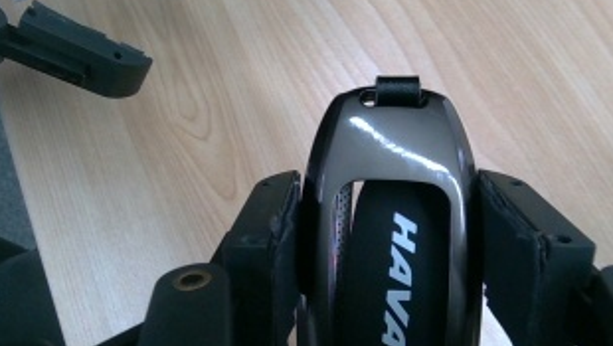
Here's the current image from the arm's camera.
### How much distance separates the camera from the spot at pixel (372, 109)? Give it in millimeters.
89 millimetres.

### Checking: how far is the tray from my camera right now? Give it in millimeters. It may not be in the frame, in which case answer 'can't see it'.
can't see it

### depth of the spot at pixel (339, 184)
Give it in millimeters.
85 millimetres.

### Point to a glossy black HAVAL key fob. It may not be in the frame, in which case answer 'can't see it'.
(388, 269)

